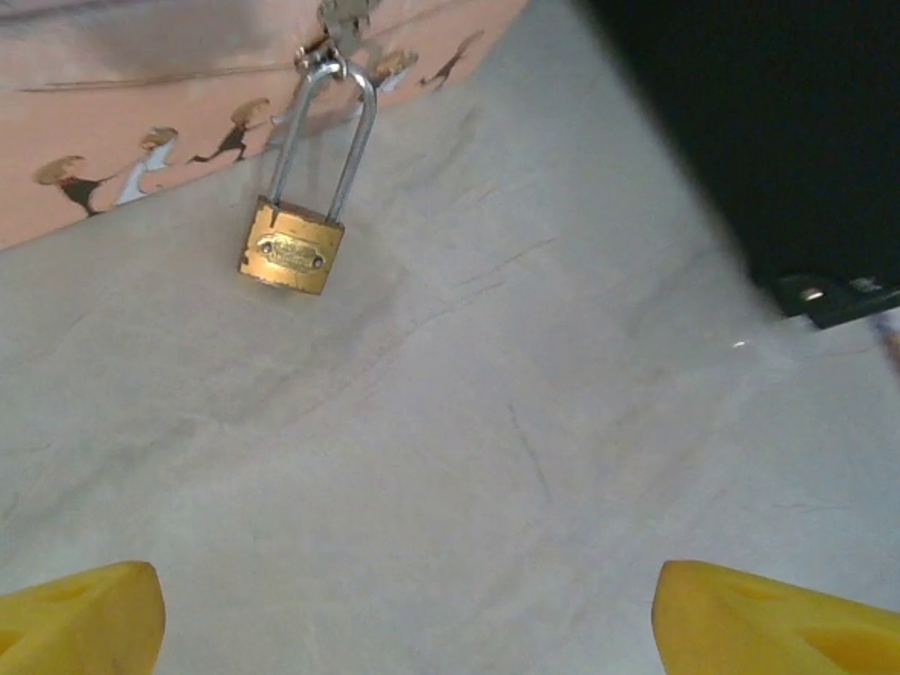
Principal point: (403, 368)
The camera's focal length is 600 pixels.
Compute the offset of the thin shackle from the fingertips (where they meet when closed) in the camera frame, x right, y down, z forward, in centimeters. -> (-2.2, -12.4, 8.4)
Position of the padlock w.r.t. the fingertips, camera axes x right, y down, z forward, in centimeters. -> (-3.6, -7.7, 10.4)
